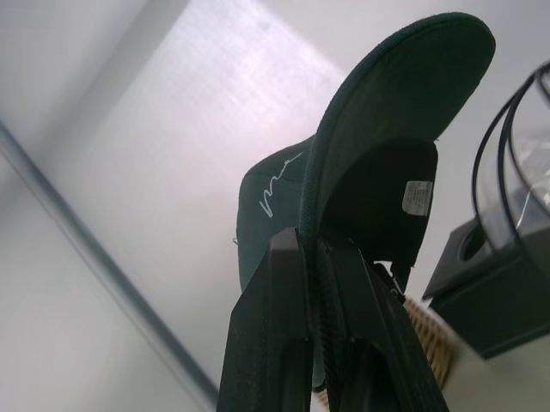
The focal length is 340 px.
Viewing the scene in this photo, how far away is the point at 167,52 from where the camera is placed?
2.443ft

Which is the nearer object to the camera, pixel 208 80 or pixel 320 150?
pixel 320 150

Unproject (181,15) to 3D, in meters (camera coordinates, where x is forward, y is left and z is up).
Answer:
(0.720, 0.202, 0.415)

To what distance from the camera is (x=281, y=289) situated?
2.63 inches

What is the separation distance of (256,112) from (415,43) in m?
0.636

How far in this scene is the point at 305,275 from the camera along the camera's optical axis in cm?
7.0

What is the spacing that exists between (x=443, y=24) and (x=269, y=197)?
8.5cm

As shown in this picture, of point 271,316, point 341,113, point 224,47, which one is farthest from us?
point 224,47

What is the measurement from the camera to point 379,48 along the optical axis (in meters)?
0.083

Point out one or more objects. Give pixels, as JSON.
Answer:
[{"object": "brim", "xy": [377, 111]}]

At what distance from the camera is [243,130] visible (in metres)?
0.714

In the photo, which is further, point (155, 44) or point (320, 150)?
point (155, 44)

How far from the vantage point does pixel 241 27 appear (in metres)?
0.683

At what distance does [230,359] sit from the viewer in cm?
6.2

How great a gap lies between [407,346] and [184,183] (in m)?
0.757

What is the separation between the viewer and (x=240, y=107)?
2.328 ft

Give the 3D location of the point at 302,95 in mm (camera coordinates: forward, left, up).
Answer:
(665, -52, 221)

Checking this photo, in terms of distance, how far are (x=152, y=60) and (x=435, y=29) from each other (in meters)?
0.797
